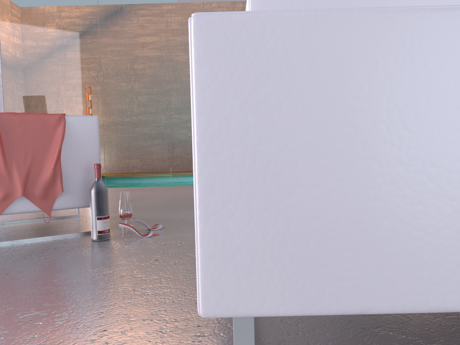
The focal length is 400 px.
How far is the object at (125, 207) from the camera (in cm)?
266.7
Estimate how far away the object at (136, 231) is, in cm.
231.8
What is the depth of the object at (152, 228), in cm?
251.3
